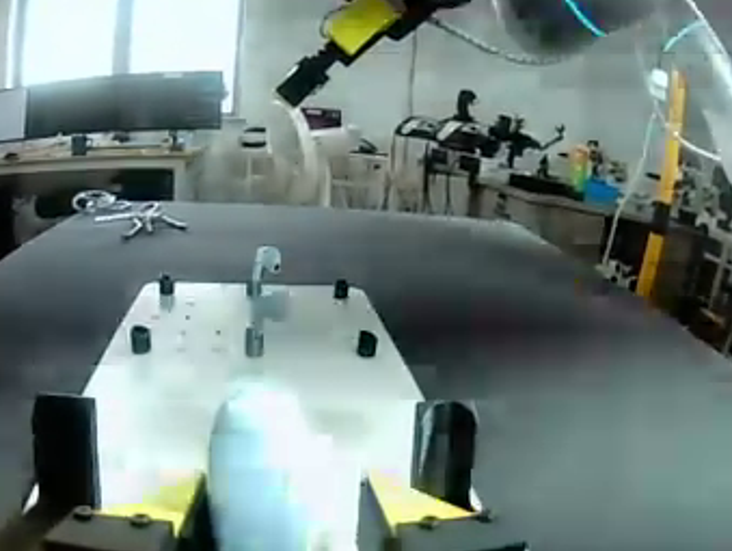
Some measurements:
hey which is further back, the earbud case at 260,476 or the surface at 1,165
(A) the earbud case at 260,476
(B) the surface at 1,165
B

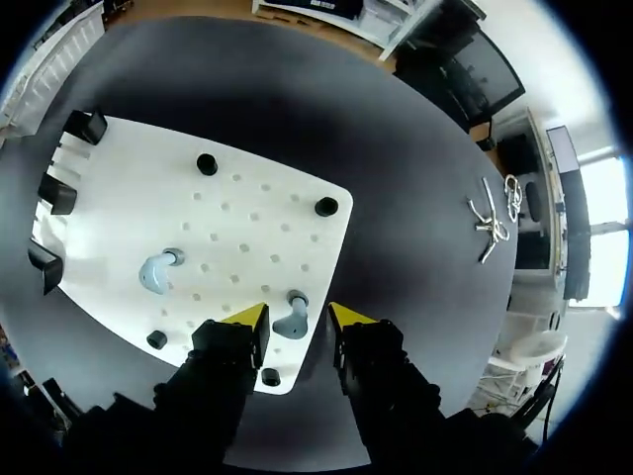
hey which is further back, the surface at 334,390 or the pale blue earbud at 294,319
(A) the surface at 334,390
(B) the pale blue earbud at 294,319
A

